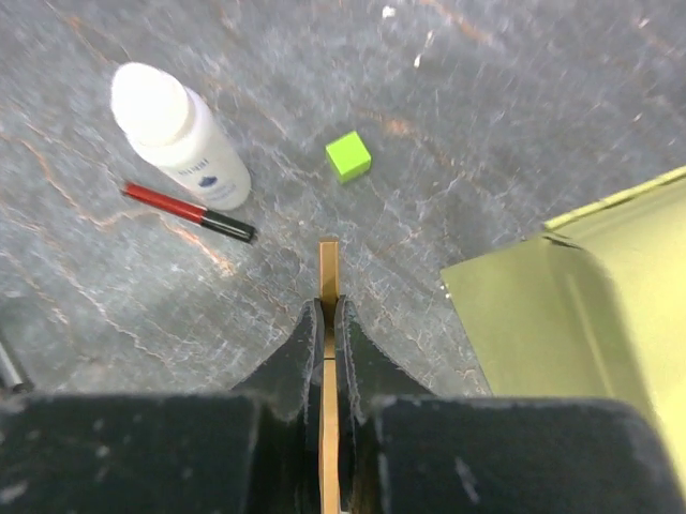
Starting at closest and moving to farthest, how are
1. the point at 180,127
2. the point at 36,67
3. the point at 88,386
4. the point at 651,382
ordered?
the point at 651,382, the point at 180,127, the point at 88,386, the point at 36,67

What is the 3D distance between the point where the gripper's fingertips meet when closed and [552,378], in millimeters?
130

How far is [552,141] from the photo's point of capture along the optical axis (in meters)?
0.361

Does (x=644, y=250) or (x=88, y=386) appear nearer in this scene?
(x=644, y=250)

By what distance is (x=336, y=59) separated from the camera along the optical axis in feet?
1.195

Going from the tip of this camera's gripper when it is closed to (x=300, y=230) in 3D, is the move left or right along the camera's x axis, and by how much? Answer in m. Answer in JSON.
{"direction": "left", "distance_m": 0.028}

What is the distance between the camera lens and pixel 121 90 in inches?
7.93

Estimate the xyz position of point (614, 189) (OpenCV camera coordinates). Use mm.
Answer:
(209, -52, 358)

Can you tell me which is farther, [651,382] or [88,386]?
[88,386]

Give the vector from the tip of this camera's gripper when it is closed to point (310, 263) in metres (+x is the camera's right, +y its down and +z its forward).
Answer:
(-0.021, -0.012, 0.197)

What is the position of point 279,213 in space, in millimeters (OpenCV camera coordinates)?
(-48, -33, 350)

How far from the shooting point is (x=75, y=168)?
35.0 cm

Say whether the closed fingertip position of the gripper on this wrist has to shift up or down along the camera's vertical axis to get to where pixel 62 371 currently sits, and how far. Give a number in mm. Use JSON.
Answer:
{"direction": "down", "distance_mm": 66}

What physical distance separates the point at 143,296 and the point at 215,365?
75mm

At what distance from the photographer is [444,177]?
35.6 cm

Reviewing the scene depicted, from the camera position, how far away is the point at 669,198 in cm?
16.3

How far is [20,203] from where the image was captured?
0.346m

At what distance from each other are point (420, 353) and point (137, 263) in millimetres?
220

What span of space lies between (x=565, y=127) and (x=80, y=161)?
1.232 ft

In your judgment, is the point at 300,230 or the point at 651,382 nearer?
the point at 651,382

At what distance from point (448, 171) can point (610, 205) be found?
187 millimetres

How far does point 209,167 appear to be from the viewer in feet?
0.842

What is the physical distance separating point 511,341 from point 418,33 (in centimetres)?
25.4

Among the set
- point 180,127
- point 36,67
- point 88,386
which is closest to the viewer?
point 180,127

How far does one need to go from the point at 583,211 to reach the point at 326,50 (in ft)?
0.855

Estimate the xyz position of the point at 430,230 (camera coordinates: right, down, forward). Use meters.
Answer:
(0.066, -0.020, 0.351)

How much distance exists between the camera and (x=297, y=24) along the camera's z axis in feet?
1.203
